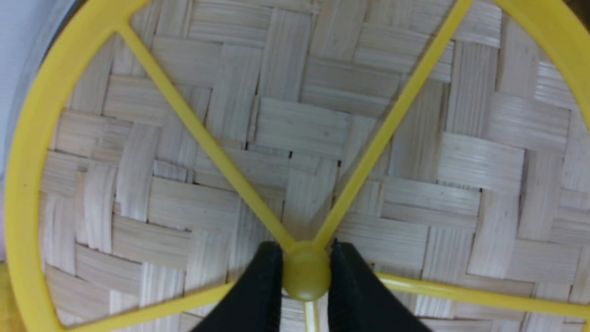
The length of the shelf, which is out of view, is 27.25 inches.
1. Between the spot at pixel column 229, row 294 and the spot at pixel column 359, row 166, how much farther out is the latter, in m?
0.034 m
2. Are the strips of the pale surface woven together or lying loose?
The strips are woven together.
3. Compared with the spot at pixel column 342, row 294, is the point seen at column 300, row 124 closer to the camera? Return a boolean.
false
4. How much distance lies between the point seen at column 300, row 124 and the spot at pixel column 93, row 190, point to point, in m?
0.066 m
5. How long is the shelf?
The shelf is 27.25 inches long.
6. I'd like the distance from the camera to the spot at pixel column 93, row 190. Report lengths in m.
0.126 m
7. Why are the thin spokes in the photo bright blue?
They're yellow, not blue.
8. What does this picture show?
A close-up of a yellow ring with thin spokes meeting at a rounded hub, held near dark gripper fingers over a woven, light-coloured surface.
